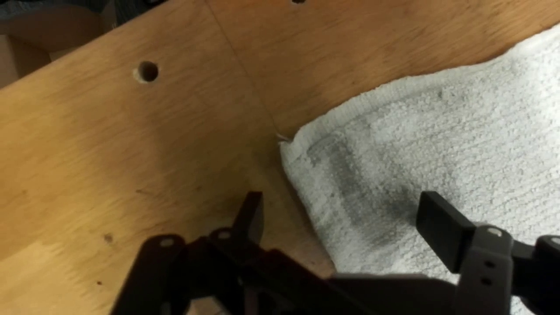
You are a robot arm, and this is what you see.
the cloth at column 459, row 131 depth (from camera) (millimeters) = 167
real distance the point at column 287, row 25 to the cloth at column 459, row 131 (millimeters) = 103
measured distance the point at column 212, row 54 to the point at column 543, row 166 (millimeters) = 184
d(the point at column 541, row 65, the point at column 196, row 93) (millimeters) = 178
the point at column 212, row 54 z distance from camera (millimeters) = 152
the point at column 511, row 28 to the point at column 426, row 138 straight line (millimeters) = 71
